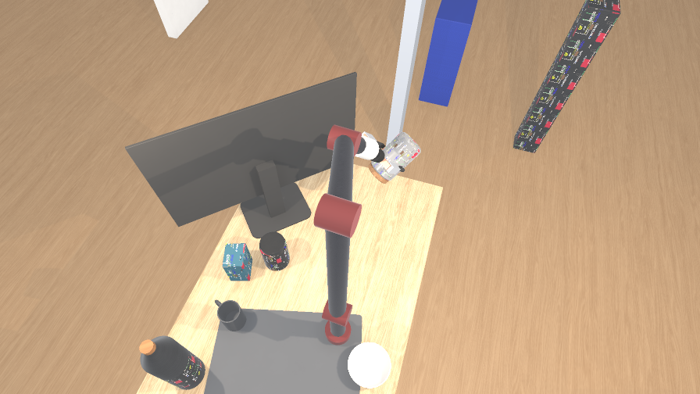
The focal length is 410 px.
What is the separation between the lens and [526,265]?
2.392 meters

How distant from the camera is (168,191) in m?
1.153

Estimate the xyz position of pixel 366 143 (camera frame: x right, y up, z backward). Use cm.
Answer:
(3.9, 13.1, -101.1)

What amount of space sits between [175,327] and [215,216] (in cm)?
135.2

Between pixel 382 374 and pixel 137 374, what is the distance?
1.478 metres

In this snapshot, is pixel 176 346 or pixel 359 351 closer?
pixel 176 346

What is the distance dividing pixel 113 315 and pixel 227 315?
130.9 cm

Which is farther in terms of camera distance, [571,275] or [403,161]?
[571,275]

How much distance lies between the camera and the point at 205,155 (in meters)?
1.113

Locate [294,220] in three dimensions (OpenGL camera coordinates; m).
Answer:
(-0.193, -0.083, -1.445)

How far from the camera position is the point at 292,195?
59.21 inches

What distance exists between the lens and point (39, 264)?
2.346 metres

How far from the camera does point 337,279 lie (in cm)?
85.7

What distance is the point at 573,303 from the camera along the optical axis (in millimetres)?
2272

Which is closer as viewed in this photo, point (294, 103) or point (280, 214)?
point (294, 103)

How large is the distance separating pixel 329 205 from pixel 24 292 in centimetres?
240.8

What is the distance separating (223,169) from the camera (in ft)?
3.885
